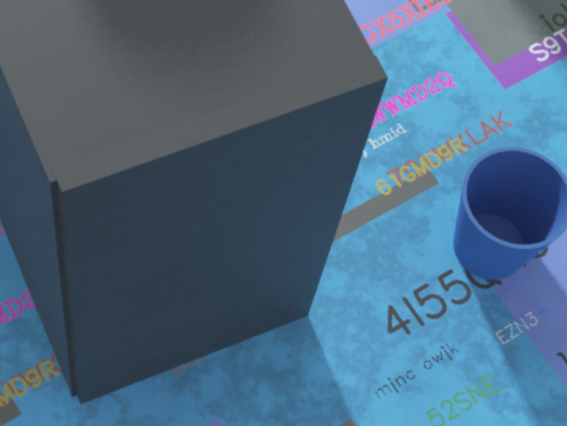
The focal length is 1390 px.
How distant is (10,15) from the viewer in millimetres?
702

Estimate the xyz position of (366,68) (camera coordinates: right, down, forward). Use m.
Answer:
(0.042, -0.073, 0.710)

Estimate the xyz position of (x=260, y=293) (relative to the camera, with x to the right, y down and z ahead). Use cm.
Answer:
(-1.5, 5.3, 91.9)

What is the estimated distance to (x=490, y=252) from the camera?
980 mm

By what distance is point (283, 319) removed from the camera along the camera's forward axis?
0.990 metres

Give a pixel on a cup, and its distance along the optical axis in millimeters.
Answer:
(509, 211), 1046 millimeters

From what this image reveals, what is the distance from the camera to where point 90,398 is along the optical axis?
95.8 cm

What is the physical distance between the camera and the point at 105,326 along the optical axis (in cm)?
84.7

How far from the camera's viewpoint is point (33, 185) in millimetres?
734

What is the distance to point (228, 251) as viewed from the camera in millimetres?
826

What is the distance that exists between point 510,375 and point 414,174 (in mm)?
172

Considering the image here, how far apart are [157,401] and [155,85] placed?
1.109ft

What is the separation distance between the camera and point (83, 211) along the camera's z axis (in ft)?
2.269
